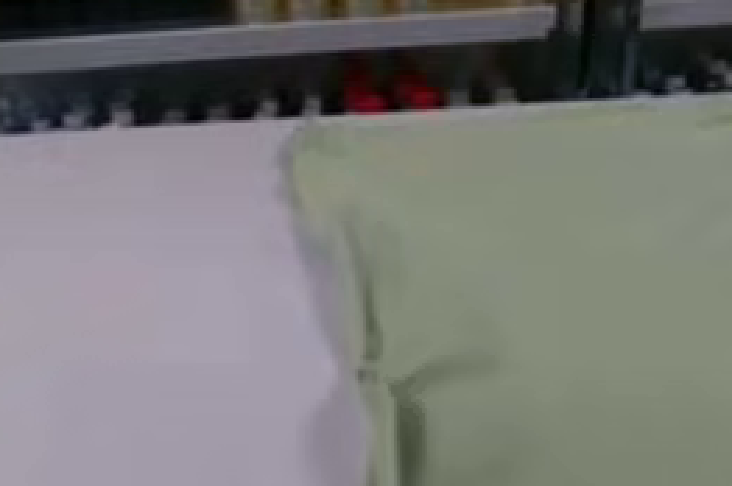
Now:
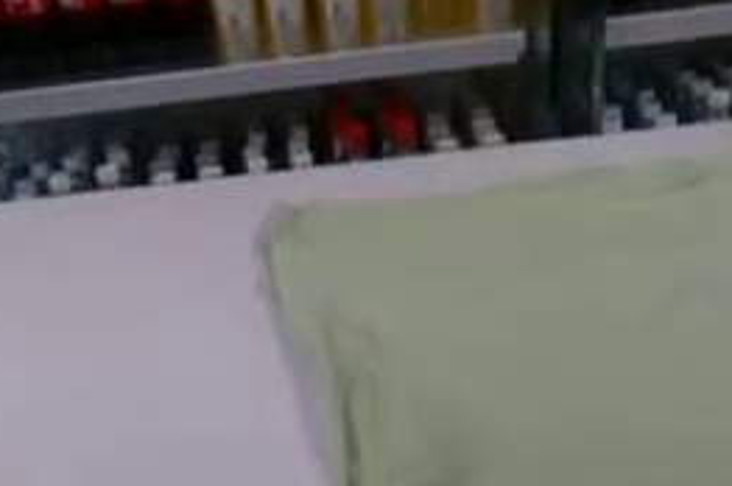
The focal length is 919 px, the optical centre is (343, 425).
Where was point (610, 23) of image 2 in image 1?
[646, 3]
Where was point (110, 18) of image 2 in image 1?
out of view
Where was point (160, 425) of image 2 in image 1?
[150, 373]
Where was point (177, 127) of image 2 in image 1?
[185, 91]
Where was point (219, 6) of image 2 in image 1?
out of view
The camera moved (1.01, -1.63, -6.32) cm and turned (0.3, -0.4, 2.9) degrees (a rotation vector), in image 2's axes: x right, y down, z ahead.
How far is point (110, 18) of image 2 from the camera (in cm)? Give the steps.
Same point in image 1: out of view, so can't triangulate
Depth: about 128.2 cm
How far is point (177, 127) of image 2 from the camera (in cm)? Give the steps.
Same point in image 1: (185, 91)
Lens distortion: small
With the camera's turn undone = (185, 91) rotated by (-0.3, 0.4, -2.9) degrees = (175, 105)
Disparity in y = 105 - 127 = -22 px
Pixels from centre = 105 - 425 = -320 px
Depth = (focal length * move down - pixels from centre * move ahead) / disparity = (919 * (-1.63) - (-320) * (-6.32)) / (-22) = (-1497.97 - 2022.4) / (-22) = -3520.37 / (-22) = 160.0 cm
